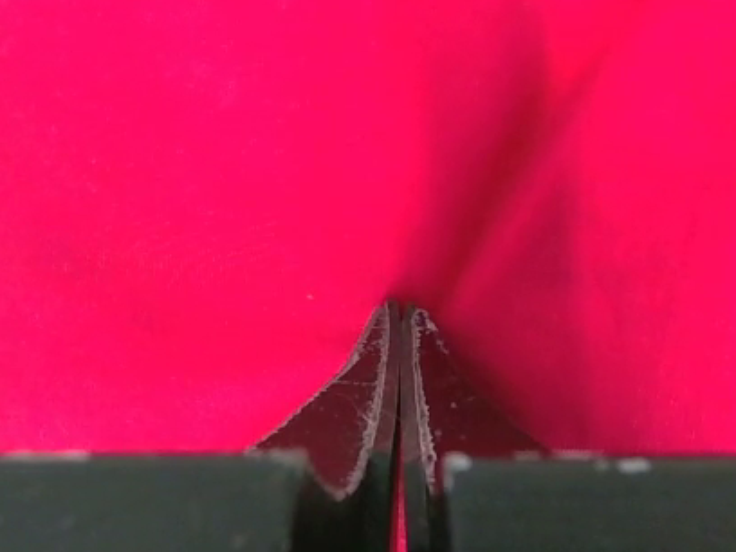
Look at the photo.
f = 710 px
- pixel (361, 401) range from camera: 9.6 centimetres
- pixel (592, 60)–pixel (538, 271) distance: 4.3 centimetres
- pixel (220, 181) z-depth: 14.3 centimetres
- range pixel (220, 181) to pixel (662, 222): 8.7 centimetres
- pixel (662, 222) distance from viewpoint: 13.2 centimetres
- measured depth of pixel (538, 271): 14.2 centimetres
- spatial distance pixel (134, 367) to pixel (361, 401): 7.7 centimetres
